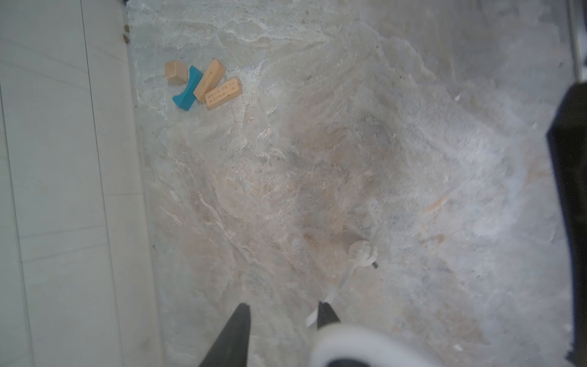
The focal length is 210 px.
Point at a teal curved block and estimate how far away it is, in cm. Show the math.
Location: (184, 100)
Opposite edges: (178, 107), (200, 71)
Size in the image = √((200 − 178)² + (107 − 71)²) = 42 px
Real size ≈ 7.7 cm
Depth = focal length × real size ÷ size in the image = 210 × 7.7 ÷ 42 = 38.5 cm
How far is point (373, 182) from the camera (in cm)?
30.4
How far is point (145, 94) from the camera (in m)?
0.467
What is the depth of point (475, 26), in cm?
25.7
